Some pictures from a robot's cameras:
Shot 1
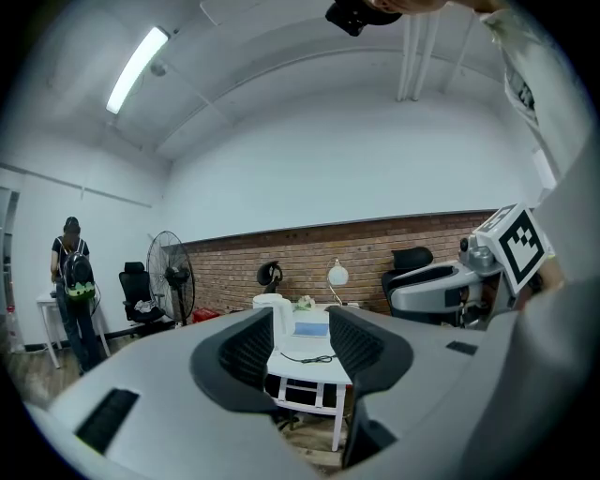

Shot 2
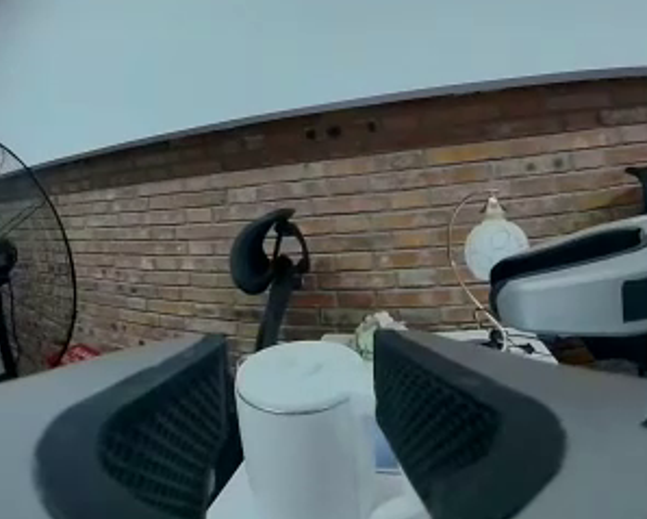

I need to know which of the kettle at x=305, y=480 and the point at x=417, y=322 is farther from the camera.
The point at x=417, y=322
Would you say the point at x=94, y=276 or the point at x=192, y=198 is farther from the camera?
The point at x=94, y=276
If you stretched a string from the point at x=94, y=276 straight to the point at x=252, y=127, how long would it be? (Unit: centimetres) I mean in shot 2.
101.4 cm
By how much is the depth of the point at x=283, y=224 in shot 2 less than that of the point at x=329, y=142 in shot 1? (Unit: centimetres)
40.9 cm
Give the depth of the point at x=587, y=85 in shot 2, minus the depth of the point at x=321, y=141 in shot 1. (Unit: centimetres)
-45.1 cm
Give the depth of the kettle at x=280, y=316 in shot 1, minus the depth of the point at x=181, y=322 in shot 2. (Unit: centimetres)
-68.4 cm
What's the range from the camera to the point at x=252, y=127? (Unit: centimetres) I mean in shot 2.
100.7 cm
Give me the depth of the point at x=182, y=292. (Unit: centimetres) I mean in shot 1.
100.3 cm
